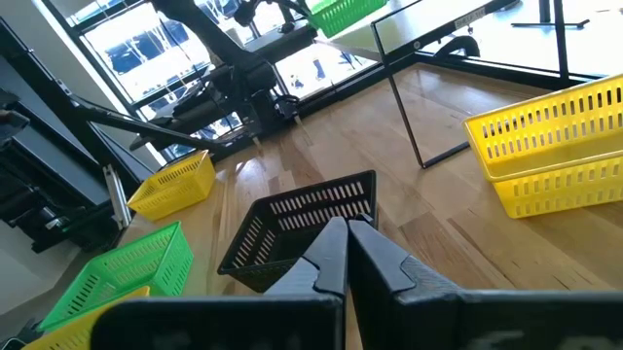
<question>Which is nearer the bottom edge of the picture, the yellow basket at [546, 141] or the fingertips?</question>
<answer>The fingertips</answer>
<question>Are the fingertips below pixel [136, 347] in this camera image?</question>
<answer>No</answer>
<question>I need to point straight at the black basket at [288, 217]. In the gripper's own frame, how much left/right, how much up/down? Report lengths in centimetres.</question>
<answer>Left: 4.7 cm / down: 12.6 cm</answer>
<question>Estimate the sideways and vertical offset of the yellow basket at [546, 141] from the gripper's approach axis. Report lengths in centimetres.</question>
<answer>Right: 22.3 cm / down: 2.5 cm</answer>
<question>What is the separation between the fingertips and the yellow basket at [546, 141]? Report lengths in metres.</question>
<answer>0.312 m</answer>
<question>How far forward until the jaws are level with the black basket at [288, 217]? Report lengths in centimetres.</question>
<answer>24.3 cm</answer>
